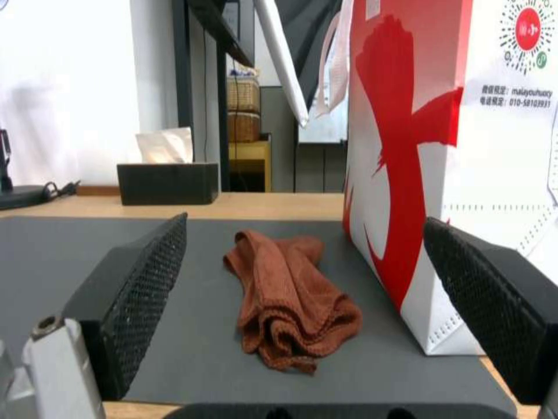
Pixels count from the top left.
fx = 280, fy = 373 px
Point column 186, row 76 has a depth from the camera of 0.955 meters.
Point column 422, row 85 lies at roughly 0.237 meters from the camera.
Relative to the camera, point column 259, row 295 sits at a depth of 0.246 meters.
